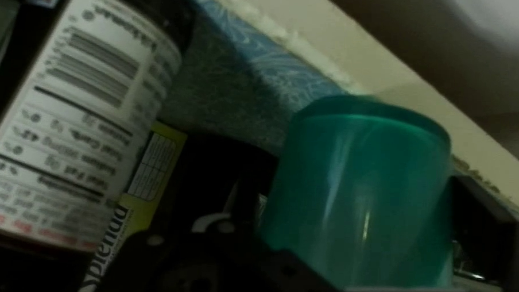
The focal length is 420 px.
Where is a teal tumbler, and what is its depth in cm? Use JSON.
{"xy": [358, 208], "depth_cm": 14.0}
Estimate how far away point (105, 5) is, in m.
0.105
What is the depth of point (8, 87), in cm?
9.8
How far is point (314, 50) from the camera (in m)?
0.135
